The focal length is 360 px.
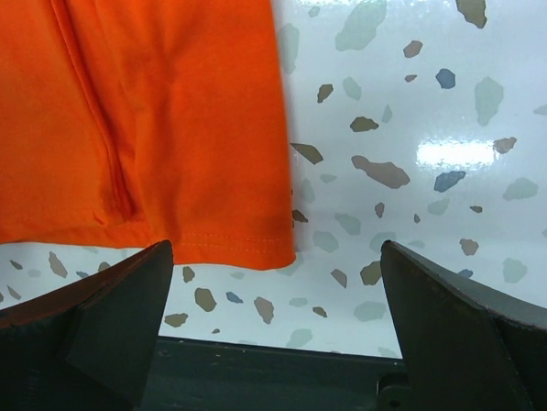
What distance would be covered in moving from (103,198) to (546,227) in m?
0.237

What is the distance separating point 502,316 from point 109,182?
0.640ft

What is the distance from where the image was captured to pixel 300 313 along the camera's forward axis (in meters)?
0.228

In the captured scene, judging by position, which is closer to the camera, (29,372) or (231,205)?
(29,372)

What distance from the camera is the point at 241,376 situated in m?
0.255

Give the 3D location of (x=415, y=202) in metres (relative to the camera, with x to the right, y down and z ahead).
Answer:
(0.074, -0.002, 0.187)

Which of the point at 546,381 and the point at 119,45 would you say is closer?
the point at 546,381

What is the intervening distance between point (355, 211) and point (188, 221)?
95 millimetres

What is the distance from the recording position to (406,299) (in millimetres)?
120

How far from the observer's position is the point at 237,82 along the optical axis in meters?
0.180

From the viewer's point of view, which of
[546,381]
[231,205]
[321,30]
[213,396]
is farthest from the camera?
[213,396]

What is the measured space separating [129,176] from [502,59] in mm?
199

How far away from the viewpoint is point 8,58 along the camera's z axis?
0.200 meters

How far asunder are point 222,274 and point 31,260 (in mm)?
145

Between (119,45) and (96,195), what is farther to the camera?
(96,195)

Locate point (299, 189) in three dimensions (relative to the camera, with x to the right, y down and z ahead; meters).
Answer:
(0.014, -0.009, 0.198)

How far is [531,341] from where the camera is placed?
0.060 metres

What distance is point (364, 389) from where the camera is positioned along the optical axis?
0.237 meters

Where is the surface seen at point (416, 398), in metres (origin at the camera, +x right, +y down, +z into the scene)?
(0.045, 0.061, 0.112)

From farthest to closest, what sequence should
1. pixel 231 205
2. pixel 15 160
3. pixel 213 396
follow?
1. pixel 213 396
2. pixel 15 160
3. pixel 231 205

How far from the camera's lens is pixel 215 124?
18.9cm

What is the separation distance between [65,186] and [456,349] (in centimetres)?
22.3

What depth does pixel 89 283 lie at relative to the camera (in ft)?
0.328
